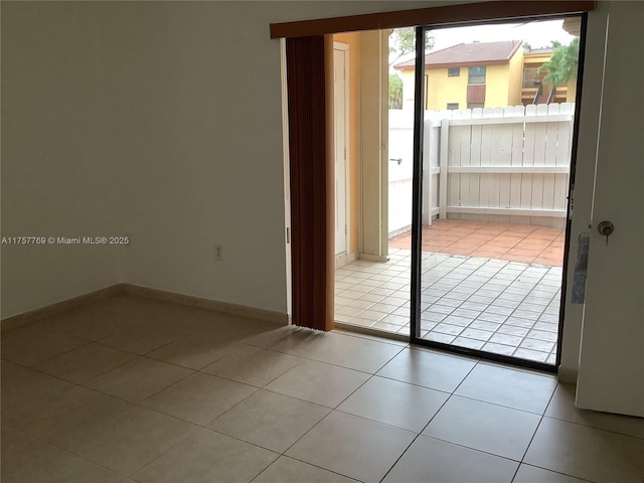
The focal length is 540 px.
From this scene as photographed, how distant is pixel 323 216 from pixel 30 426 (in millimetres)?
1906

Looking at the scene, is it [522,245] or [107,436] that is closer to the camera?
[107,436]

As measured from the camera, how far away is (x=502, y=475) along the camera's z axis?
2055 mm

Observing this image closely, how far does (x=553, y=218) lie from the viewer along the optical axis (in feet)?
18.7

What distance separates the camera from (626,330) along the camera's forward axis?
241cm

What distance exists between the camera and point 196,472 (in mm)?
2102

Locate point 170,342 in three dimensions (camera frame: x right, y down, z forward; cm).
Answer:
(-95, 63, 337)

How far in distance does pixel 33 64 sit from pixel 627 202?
364 cm

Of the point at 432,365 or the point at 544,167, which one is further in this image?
the point at 544,167

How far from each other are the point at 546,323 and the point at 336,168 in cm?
223

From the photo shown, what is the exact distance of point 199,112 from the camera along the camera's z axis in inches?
145

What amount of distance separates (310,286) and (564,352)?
5.05 feet

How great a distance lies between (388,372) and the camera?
9.55 ft

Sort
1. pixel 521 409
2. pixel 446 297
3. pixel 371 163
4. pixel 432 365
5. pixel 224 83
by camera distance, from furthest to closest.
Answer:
pixel 371 163
pixel 446 297
pixel 224 83
pixel 432 365
pixel 521 409

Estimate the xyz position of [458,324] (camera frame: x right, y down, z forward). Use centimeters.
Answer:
(92, 56, 364)

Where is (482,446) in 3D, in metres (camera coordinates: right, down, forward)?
(0.67, 0.85, 2.24)

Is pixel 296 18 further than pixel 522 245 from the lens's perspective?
No

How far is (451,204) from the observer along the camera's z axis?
5938 mm

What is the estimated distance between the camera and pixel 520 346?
10.8 ft

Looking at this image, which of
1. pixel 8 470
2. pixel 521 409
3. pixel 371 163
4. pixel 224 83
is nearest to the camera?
pixel 8 470

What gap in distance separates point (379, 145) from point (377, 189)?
423mm

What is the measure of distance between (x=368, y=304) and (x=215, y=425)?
1872 millimetres

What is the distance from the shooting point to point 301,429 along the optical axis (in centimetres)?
239
